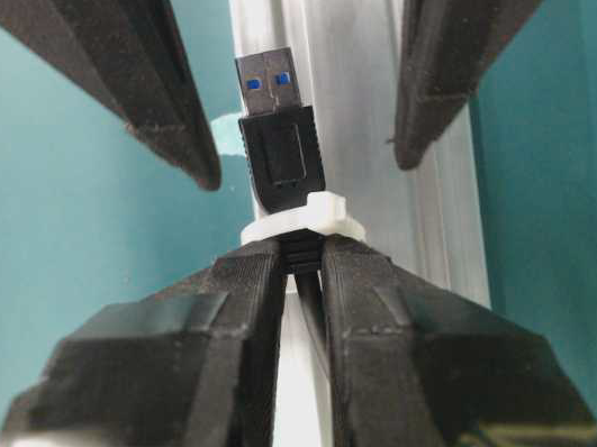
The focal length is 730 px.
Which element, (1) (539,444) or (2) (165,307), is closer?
(1) (539,444)

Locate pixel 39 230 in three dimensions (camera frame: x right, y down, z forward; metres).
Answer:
(-0.077, 0.002, 0.220)

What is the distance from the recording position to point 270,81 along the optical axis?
5.56 inches

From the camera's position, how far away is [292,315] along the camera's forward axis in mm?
194

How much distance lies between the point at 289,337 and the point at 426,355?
0.373 feet

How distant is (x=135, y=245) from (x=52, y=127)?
1.70 inches

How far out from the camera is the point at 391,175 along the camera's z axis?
199mm

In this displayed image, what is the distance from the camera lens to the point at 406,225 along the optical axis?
0.198 m

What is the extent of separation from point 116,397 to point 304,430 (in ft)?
0.401

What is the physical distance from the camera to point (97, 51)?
9.3cm

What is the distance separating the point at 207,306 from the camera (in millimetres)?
101

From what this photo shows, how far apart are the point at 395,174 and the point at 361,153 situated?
0.036 ft

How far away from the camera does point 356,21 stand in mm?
201

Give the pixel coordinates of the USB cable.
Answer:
(318, 326)

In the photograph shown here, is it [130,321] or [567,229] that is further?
[567,229]

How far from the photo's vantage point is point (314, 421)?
0.194m

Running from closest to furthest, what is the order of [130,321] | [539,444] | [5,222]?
[539,444] < [130,321] < [5,222]

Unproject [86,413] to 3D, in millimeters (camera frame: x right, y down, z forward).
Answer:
(-23, 20, 79)
